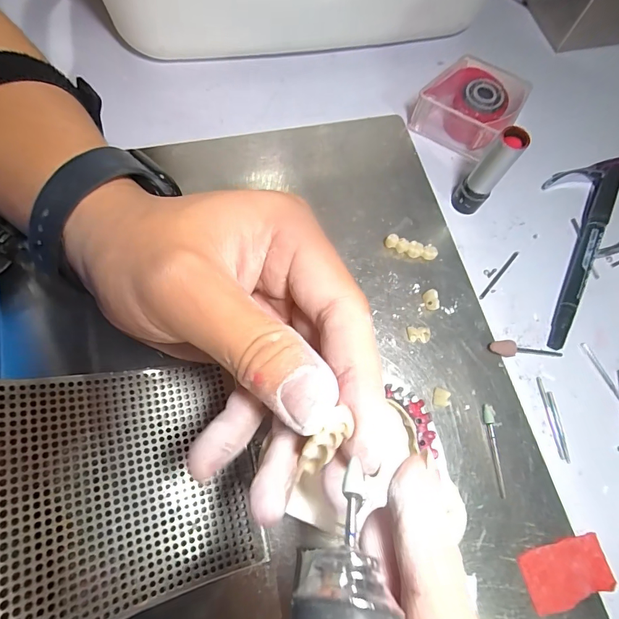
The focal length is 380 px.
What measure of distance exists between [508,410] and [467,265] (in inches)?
3.55

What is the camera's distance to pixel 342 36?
0.915ft

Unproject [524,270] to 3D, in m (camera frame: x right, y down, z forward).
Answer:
(0.138, -0.025, 0.244)

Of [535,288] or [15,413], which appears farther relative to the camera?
[535,288]

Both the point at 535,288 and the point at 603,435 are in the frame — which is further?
the point at 535,288

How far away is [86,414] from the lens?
0.168 m

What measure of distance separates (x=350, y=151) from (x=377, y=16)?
97 millimetres

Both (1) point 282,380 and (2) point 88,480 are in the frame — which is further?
(2) point 88,480

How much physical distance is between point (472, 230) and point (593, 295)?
85mm

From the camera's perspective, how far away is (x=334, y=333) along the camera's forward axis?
115 millimetres

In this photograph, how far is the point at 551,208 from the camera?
0.262 metres

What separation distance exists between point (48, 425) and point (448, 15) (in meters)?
0.362

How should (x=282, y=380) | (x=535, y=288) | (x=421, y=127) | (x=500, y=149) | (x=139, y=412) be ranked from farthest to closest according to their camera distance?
(x=421, y=127) > (x=535, y=288) > (x=500, y=149) > (x=139, y=412) > (x=282, y=380)

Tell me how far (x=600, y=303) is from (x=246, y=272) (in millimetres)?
232

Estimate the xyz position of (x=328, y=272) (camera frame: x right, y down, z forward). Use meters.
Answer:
(0.006, -0.012, 0.123)

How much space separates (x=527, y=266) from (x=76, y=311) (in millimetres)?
320

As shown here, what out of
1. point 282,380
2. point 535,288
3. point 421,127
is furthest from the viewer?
point 421,127

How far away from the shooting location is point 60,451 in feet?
0.514

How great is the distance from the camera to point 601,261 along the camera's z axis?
0.248m

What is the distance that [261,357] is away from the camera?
11.3 cm

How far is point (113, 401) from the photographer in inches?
6.97

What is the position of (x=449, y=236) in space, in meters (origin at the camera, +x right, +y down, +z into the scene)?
(0.091, -0.048, 0.248)

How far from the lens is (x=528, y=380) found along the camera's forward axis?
0.220 metres
